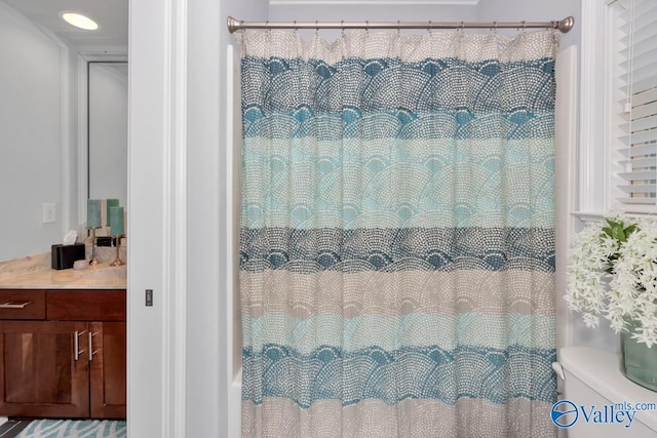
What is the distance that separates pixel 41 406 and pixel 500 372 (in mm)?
2425

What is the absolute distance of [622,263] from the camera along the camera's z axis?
2.65ft

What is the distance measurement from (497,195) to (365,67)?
2.52 feet

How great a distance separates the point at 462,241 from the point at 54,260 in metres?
2.43

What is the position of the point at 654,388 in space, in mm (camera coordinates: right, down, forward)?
(864, 449, 838)

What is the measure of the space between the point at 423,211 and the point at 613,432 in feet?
2.81

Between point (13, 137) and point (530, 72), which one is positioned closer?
point (530, 72)

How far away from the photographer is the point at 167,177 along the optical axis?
1145 millimetres

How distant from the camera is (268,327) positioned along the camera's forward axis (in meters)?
1.37

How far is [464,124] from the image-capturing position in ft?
4.33

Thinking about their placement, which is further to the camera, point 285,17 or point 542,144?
point 285,17

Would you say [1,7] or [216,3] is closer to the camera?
[216,3]

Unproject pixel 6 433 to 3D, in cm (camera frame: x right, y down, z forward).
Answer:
(-179, 120, 176)

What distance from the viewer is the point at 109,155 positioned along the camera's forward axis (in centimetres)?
222

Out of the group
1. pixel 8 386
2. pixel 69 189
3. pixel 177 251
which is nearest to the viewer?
pixel 177 251

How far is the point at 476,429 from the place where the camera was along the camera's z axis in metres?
1.36

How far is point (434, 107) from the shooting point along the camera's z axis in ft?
4.33

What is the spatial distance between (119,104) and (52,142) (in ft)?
1.61

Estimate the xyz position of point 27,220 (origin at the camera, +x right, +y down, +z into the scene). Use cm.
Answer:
(-192, 1, 201)

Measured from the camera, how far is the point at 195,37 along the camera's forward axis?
127 cm

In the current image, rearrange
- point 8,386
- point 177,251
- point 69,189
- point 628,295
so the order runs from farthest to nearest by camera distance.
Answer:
point 69,189 > point 8,386 > point 177,251 > point 628,295

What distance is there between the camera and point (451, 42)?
4.32 feet

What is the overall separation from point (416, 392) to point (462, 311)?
0.40 metres
